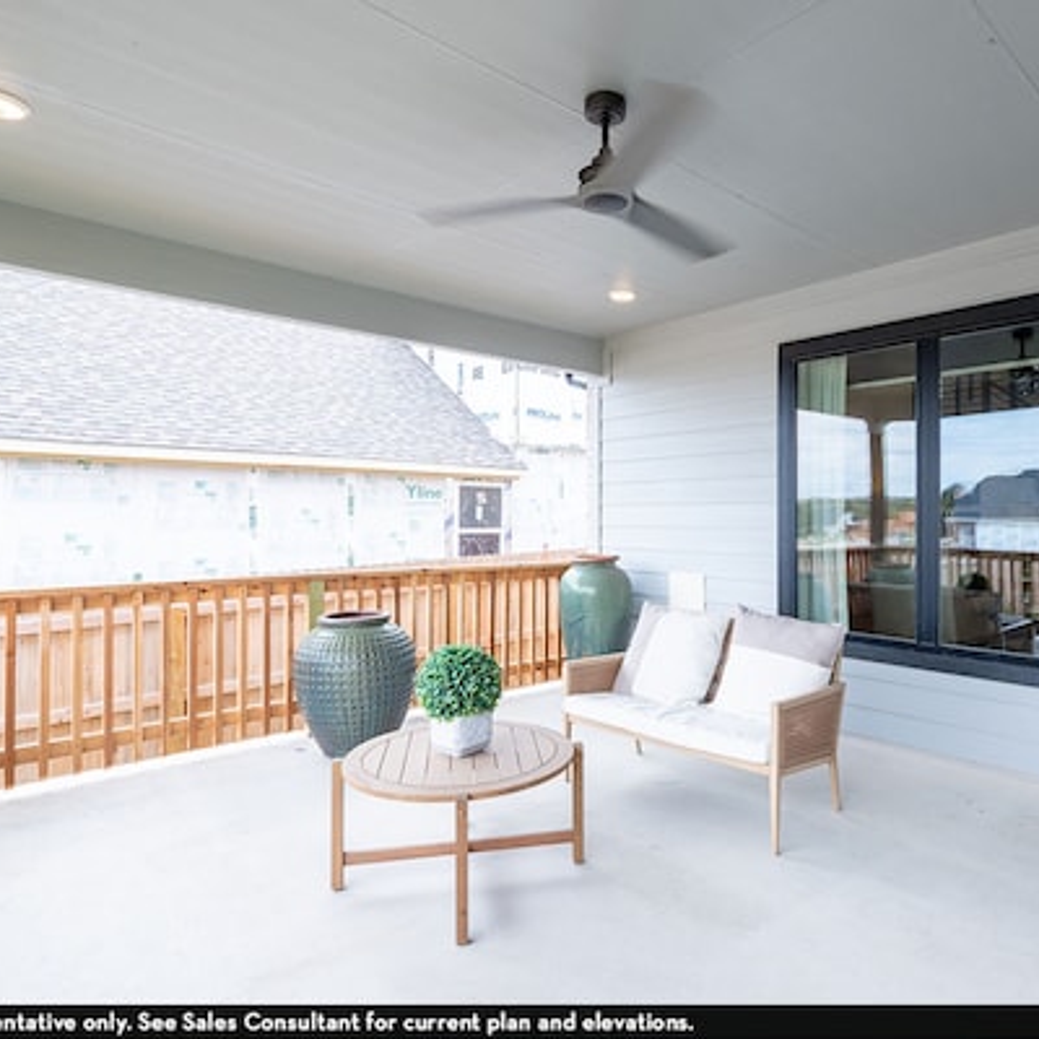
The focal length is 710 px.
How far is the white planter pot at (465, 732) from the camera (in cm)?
270.7
